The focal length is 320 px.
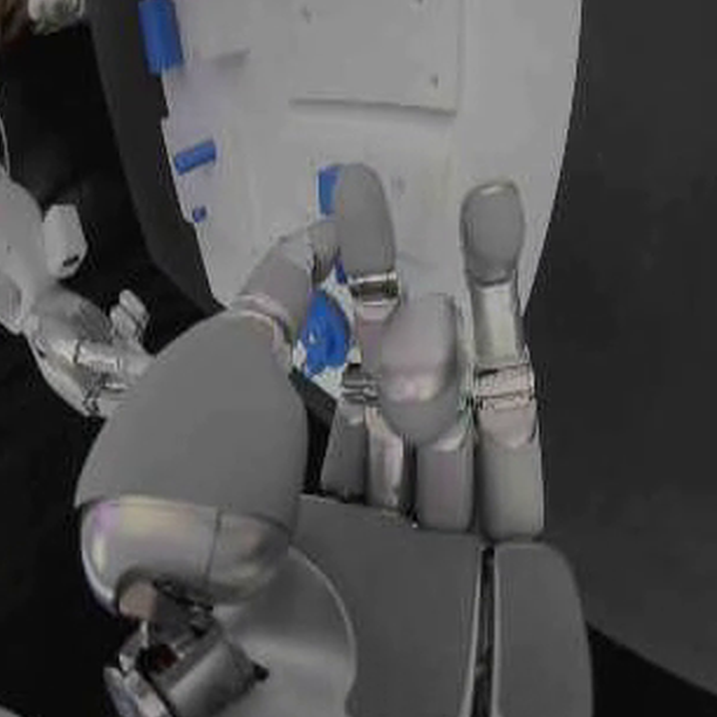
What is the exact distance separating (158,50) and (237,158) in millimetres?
119

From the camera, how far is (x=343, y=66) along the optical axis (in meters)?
0.144

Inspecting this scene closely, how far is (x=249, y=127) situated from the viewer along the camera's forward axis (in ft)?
0.688

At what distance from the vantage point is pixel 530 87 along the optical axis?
0.107 metres

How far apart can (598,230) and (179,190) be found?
15.70 inches

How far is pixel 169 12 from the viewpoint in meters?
0.183

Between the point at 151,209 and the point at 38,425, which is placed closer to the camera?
the point at 151,209

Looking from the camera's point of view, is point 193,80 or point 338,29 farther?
point 193,80

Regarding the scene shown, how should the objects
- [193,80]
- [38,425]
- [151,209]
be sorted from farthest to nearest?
[38,425], [151,209], [193,80]

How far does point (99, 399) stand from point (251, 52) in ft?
0.905

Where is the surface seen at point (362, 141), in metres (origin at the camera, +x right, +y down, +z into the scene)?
(0.004, -0.098, 0.165)

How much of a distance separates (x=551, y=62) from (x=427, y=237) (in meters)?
0.099

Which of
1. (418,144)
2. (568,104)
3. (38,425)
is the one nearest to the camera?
(568,104)

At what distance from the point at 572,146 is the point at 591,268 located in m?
0.047

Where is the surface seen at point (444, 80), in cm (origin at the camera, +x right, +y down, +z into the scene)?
(4.3, -10.0, 12.3)

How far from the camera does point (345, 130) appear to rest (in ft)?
0.549

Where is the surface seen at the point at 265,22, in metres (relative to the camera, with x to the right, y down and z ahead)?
(-0.054, -0.170, 0.151)

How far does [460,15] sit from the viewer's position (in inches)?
4.06

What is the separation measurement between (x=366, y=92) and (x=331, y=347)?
0.165 m

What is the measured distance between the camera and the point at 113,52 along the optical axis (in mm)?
300

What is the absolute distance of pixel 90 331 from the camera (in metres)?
0.218

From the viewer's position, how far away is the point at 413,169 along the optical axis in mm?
158

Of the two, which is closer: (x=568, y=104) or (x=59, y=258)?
(x=568, y=104)
